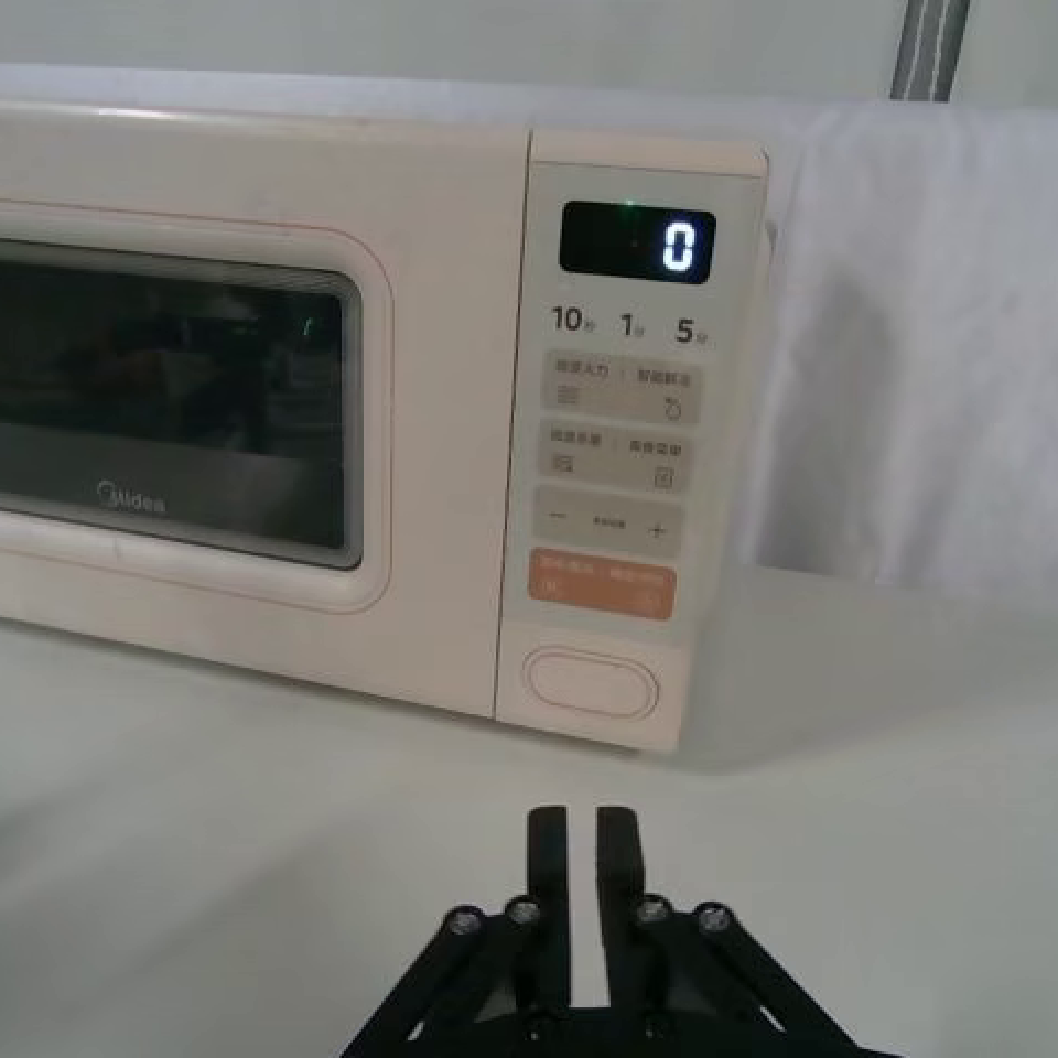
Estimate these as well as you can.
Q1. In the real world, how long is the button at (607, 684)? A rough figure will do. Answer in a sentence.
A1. Along its longest axis, the button at (607, 684) measures 0.06 m.

